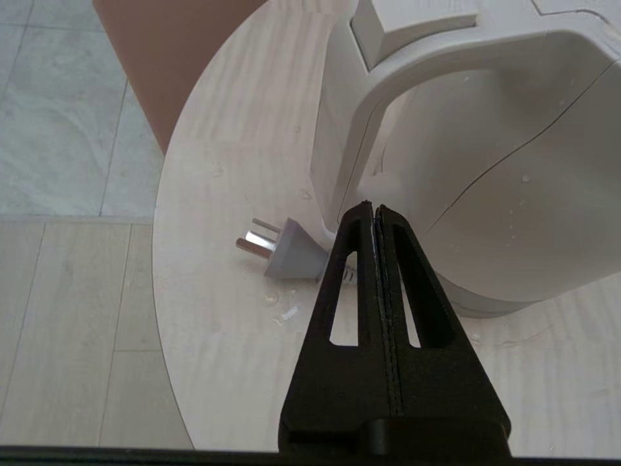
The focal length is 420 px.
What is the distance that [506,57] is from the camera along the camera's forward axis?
115 mm

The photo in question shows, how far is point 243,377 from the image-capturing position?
24.9cm

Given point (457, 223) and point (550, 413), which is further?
point (550, 413)

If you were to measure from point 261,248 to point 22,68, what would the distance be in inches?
53.18

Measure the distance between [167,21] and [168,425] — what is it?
81.2 cm

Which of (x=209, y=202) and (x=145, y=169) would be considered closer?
(x=209, y=202)

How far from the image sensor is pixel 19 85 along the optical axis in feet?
4.010

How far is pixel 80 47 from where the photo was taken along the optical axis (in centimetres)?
128.6

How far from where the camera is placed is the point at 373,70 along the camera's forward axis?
0.114 meters

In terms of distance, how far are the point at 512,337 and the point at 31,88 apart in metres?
1.396

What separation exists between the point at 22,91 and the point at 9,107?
60 millimetres

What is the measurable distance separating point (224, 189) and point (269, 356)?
0.374ft

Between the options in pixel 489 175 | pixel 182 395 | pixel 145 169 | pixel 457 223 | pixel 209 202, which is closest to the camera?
pixel 489 175

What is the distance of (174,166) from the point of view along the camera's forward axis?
29.4 centimetres

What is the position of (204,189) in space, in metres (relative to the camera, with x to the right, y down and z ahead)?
(-0.071, -0.029, 0.289)

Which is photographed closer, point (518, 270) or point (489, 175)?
point (489, 175)

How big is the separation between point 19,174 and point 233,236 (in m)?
1.106

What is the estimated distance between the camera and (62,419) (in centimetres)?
94.0

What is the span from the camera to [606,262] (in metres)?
0.158

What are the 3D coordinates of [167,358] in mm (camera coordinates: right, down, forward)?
(-82, 73, 249)

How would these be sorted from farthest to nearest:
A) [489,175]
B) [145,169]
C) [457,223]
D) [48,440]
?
[145,169]
[48,440]
[457,223]
[489,175]

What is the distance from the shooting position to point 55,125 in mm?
1182

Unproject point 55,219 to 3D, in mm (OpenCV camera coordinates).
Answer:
(-632, -34, 1090)
